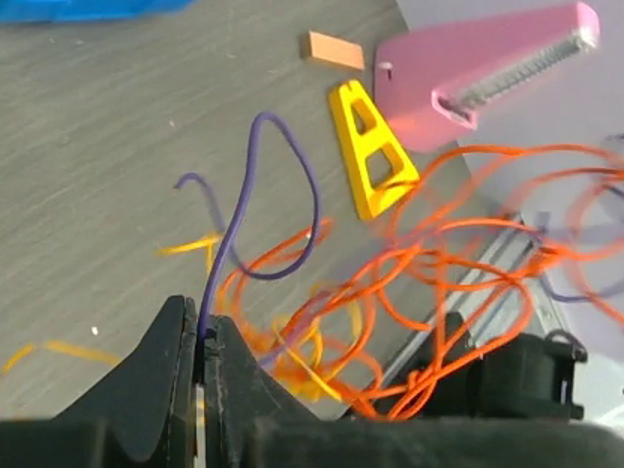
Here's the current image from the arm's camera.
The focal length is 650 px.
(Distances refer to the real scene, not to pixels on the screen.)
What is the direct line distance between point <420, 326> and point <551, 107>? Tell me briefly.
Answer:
Estimated: 30.9 cm.
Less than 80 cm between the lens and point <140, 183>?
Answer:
yes
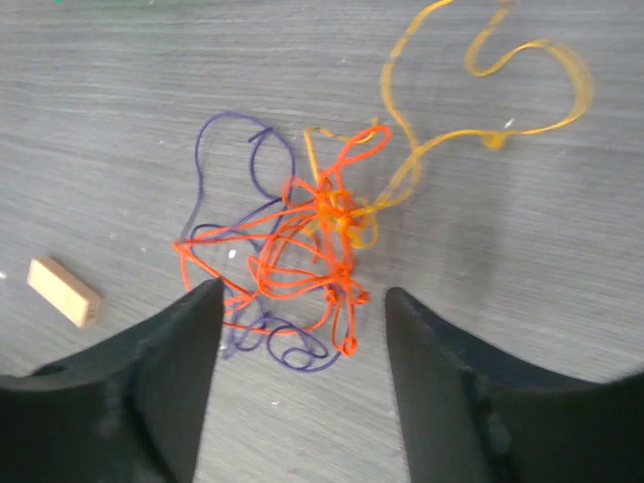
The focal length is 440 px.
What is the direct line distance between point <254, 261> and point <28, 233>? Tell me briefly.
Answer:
Estimated: 24.4 cm.
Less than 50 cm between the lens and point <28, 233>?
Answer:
yes
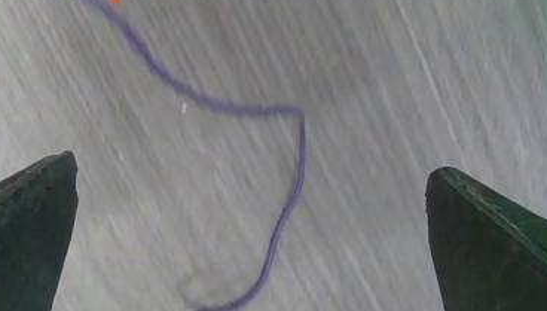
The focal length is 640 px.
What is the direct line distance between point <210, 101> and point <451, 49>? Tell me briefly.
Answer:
Estimated: 8.6 cm.
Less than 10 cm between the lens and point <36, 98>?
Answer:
no
